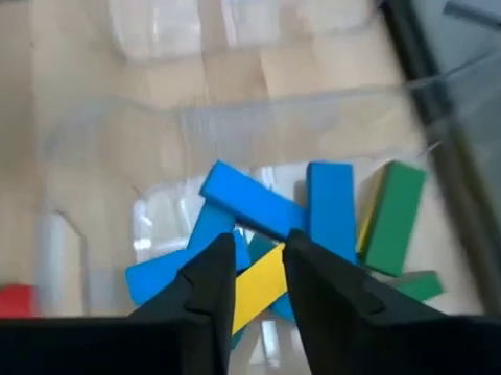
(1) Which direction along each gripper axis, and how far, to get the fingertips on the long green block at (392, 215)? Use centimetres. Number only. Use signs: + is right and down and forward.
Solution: +10, +4, +11
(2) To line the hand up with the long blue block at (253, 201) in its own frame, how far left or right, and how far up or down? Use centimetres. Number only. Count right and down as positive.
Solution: +1, +3
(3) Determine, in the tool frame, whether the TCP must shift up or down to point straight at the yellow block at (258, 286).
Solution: down
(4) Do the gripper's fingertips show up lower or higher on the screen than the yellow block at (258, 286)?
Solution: higher
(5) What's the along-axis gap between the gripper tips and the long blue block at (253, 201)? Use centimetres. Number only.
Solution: 11
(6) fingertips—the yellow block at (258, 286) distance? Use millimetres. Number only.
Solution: 106
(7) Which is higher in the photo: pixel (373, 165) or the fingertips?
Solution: pixel (373, 165)
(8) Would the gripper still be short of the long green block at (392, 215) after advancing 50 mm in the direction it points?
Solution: yes
